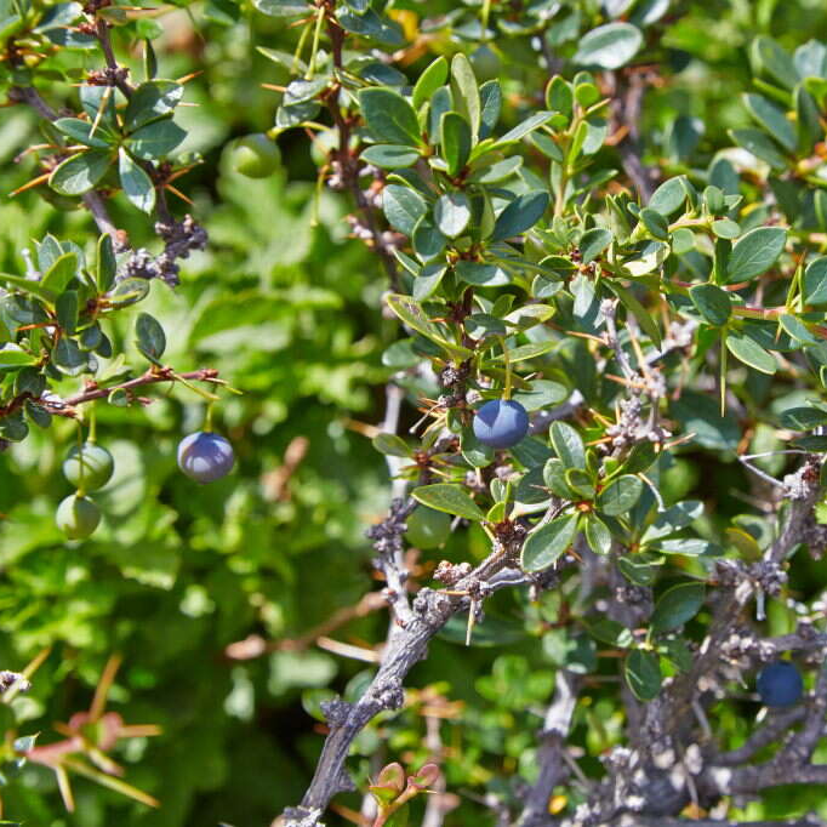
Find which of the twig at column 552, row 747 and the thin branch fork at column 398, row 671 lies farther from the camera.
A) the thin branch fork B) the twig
B
